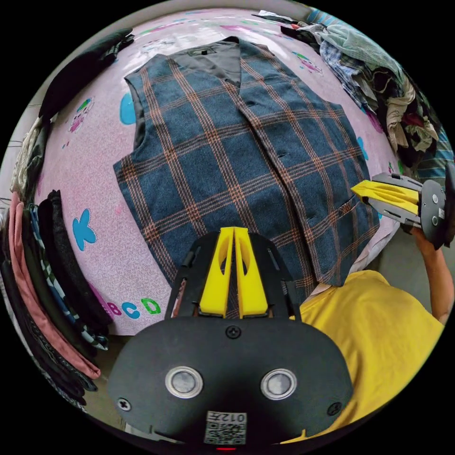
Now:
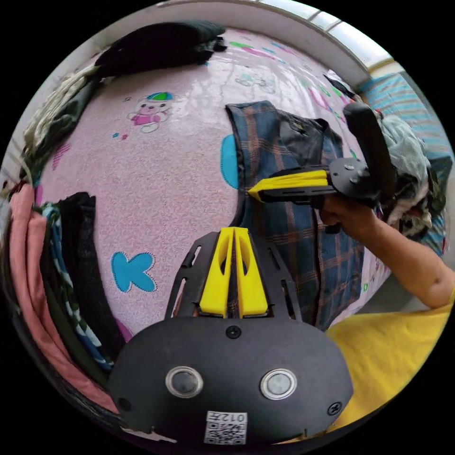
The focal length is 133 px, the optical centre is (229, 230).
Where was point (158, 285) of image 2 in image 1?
[97, 233]
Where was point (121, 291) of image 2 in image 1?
[81, 251]
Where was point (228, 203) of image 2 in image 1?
[127, 138]
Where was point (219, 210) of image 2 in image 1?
[121, 147]
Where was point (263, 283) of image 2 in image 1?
on the gripper
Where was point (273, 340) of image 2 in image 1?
on the gripper
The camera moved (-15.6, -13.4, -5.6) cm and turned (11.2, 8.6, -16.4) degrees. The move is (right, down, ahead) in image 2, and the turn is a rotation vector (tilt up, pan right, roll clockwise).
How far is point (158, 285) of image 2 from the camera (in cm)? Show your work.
Same point in image 1: (97, 233)
Lens distortion: too large to triangulate
Estimated depth ≈ 20.1 cm
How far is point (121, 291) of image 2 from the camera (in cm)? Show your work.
Same point in image 1: (81, 251)
Lens distortion: too large to triangulate
Estimated depth ≈ 18.4 cm
